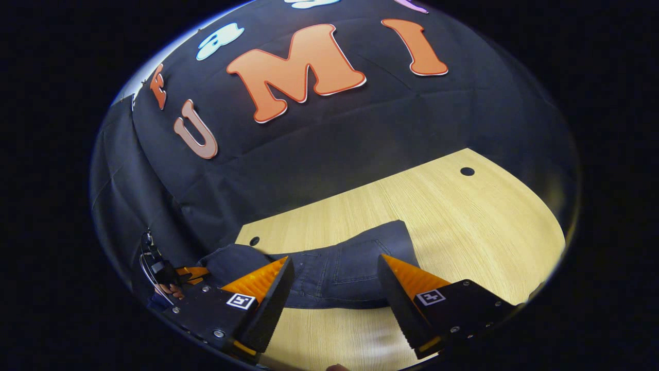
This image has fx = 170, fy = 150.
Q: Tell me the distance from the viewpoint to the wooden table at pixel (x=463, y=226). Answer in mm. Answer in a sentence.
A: The distance from the camera to the wooden table at pixel (x=463, y=226) is 297 millimetres.
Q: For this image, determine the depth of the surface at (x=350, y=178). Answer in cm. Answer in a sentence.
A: From where the picture was taken, the surface at (x=350, y=178) is about 59.5 centimetres away.
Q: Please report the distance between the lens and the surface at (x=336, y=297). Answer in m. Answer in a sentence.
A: In camera coordinates, the surface at (x=336, y=297) has a depth of 0.255 metres.
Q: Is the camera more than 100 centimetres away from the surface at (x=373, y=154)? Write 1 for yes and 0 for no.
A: 0
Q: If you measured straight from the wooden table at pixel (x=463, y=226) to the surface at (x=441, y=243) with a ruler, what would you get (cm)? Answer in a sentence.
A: The straight-line distance between the wooden table at pixel (x=463, y=226) and the surface at (x=441, y=243) is 7.8 centimetres.
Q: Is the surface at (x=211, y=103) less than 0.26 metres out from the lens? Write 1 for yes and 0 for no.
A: 0
